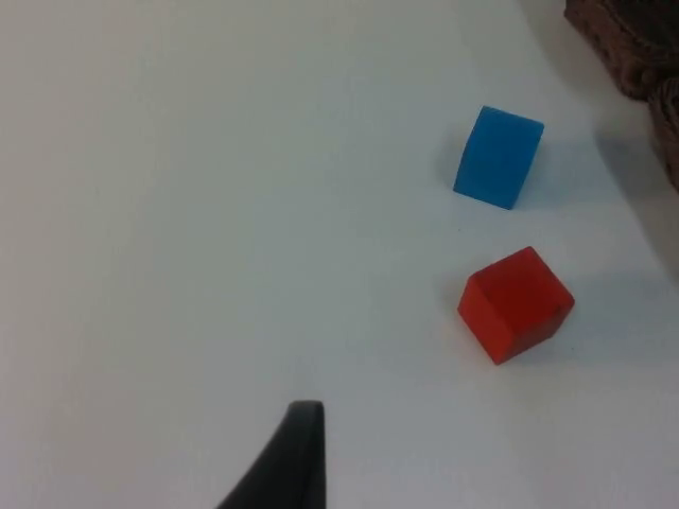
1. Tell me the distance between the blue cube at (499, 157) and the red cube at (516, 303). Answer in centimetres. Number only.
12.3
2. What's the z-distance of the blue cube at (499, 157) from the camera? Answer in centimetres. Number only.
47.6
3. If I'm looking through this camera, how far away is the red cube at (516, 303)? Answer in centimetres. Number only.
40.9
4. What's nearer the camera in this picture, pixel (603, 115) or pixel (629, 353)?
pixel (629, 353)
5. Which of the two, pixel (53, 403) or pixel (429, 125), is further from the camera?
pixel (429, 125)
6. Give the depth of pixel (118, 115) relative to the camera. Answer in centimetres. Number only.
55.7
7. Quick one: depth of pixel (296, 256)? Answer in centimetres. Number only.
48.6
